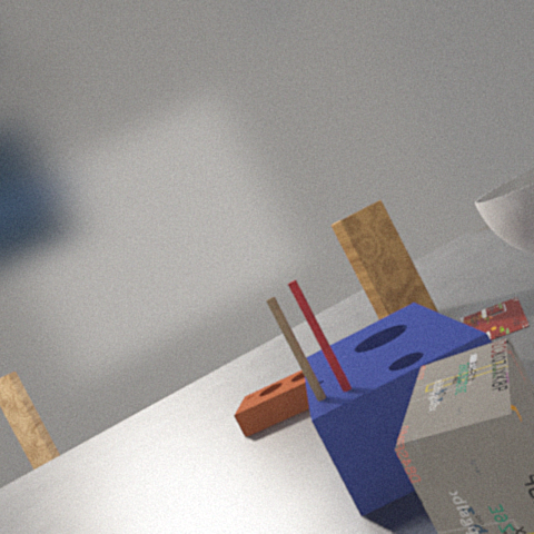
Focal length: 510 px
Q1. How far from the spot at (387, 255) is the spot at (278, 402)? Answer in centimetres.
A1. 19

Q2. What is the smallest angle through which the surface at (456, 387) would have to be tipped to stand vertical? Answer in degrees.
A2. 90

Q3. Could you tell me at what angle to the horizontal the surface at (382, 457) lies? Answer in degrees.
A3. 90

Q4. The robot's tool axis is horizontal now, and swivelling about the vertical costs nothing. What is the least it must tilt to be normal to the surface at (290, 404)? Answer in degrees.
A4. 0

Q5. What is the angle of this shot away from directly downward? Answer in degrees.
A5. 89

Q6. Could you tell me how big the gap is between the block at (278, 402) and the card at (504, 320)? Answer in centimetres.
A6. 11

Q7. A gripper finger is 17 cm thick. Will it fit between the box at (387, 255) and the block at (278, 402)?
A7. no

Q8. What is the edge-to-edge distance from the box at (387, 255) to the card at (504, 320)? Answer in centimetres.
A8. 6

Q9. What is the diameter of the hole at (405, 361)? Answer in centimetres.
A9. 2

